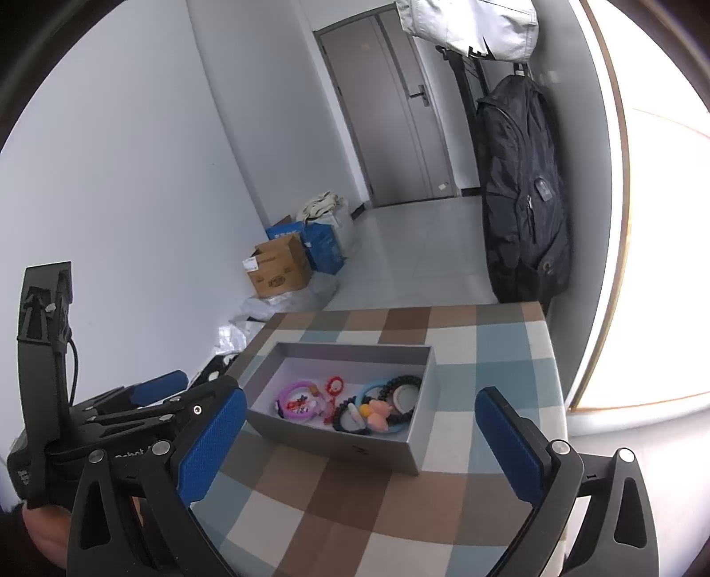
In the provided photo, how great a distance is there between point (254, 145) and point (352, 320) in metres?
1.435

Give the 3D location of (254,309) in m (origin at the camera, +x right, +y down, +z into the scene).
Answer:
(-0.516, 0.002, 1.237)

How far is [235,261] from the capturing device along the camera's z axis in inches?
48.13

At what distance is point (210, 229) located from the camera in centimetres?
107.8

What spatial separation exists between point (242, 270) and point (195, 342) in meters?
0.436

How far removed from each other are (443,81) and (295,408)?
2.505 meters

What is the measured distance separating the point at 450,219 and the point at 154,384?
6.410 feet

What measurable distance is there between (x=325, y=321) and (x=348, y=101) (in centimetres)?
246.1

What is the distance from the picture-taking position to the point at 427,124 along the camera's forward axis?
6.278ft

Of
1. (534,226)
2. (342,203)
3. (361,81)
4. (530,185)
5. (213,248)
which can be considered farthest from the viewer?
(361,81)

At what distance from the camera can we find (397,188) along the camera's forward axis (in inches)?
94.69

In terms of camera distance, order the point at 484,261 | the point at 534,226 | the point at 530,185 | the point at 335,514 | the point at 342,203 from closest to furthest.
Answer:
the point at 335,514, the point at 530,185, the point at 534,226, the point at 484,261, the point at 342,203

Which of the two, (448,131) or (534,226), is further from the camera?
(448,131)

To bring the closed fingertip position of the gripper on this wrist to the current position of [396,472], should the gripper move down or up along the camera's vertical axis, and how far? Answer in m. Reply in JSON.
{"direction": "down", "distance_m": 0.101}

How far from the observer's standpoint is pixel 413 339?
1.111ft

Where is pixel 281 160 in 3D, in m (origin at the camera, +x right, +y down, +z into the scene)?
(-0.515, -0.945, 1.511)

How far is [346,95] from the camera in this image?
194.1cm

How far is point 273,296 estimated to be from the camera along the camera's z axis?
1255mm

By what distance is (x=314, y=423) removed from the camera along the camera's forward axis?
26.9 cm

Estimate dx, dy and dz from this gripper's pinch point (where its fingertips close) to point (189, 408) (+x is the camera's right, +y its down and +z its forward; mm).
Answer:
(-88, 14, -18)

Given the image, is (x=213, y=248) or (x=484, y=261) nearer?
(x=213, y=248)

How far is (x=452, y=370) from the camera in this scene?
277mm

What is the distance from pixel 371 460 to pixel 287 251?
3.558ft

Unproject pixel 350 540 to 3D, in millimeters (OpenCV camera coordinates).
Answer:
(-9, 181, 157)

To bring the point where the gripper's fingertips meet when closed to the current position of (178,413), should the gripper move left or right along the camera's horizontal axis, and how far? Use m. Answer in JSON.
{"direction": "left", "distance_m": 0.089}

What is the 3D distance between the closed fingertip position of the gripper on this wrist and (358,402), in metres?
0.136

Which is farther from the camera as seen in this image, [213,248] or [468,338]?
[213,248]
